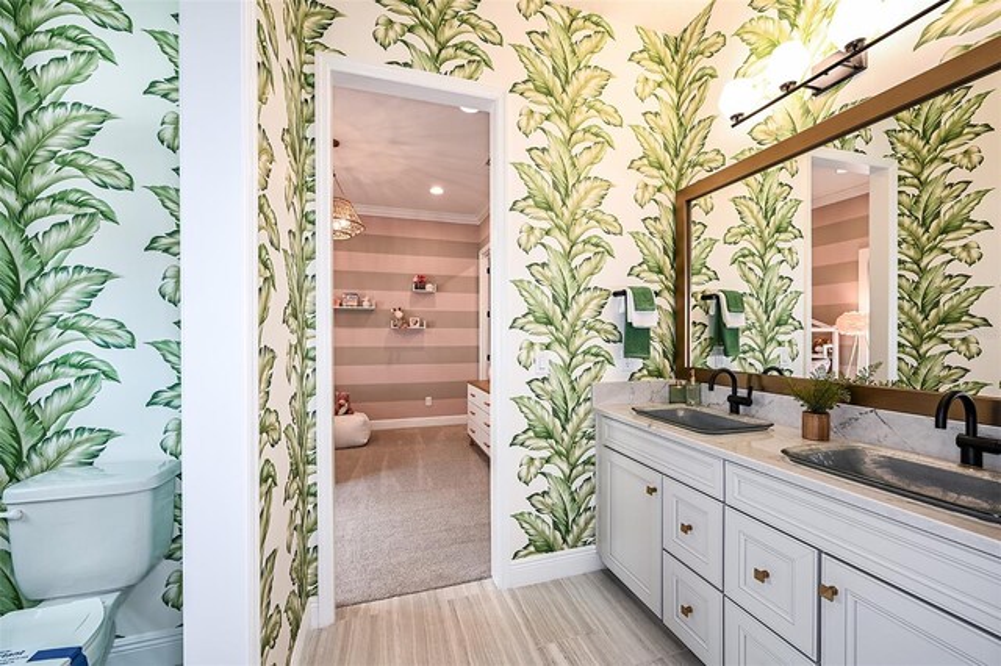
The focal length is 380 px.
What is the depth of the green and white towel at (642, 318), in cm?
209.4
